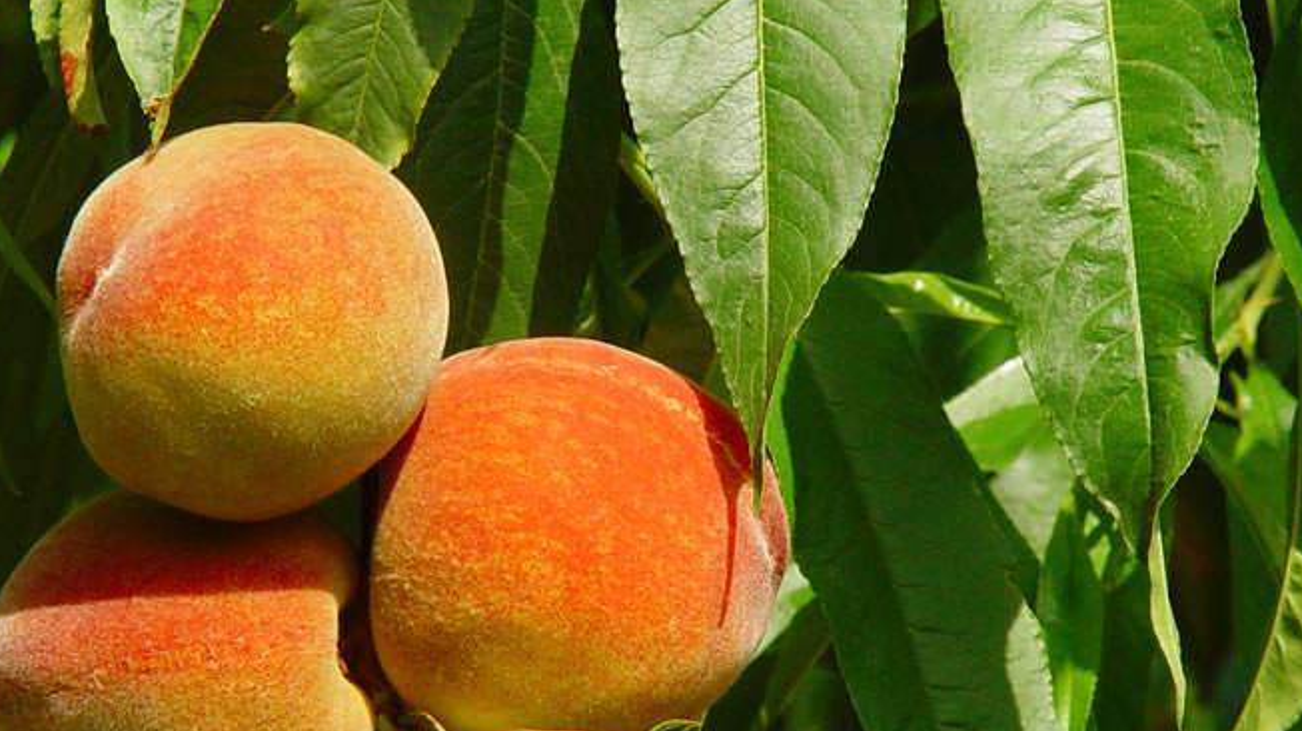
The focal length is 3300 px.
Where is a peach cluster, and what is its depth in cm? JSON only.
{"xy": [276, 418], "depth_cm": 50.4}
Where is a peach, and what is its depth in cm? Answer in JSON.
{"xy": [570, 544], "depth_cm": 51.2}
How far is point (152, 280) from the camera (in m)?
0.51
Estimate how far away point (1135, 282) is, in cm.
51.4
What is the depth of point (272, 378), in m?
0.50
